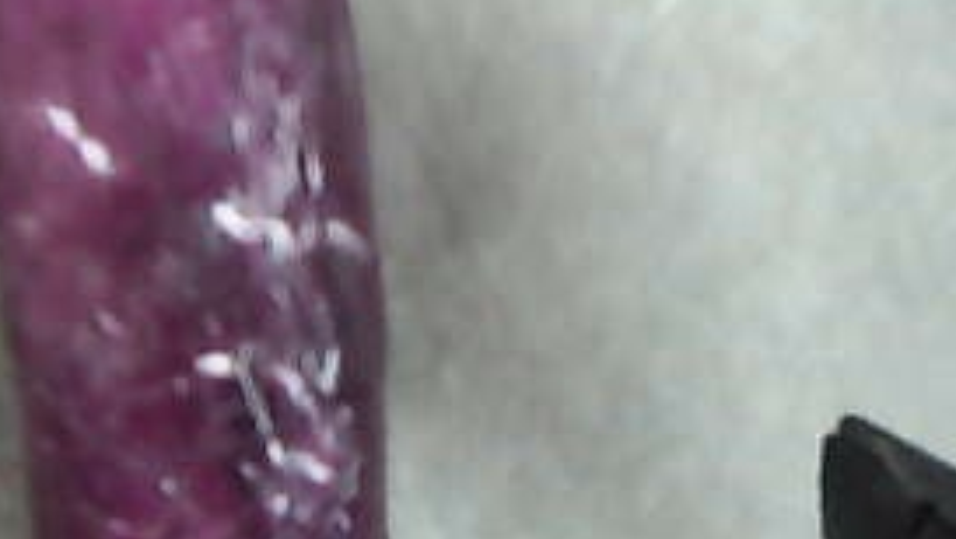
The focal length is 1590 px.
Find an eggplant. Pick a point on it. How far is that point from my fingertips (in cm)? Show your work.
Where the fingertips would meet: at (337, 477), depth ≈ 13.3 cm
Eggplant: at (208, 439), depth ≈ 13.9 cm
Forward = object depth − fingertip depth = 13.9 − 13.3 = 0.6 cm
Right of the fingertips ≈ -1.1 cm
Down from the fingertips ≈ -0.2 cm
Distance = √(forward² + right² + down²) = √(0.6² + (-1.1)² + (-0.2)²) = 1.3 cm
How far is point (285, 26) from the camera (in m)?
0.15
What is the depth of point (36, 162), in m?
0.14
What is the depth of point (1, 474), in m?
0.17
